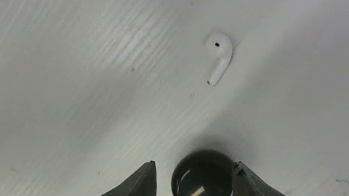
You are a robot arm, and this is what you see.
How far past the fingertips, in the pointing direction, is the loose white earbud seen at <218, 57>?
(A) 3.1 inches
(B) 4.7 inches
A
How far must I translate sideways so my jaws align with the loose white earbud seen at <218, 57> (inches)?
Right by 0.6 inches
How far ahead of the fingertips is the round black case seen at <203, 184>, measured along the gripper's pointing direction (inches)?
0.6 inches
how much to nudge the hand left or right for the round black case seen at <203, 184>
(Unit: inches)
Right by 0.2 inches
